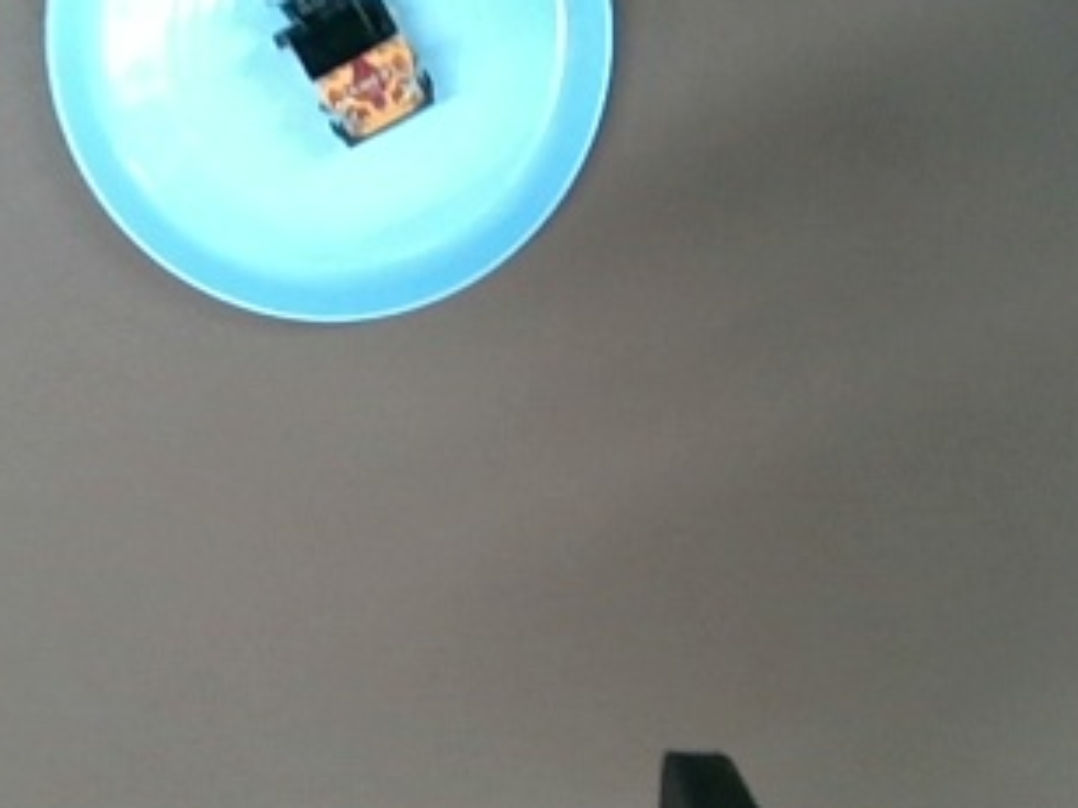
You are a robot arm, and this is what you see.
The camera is 47.0 centimetres above the table.
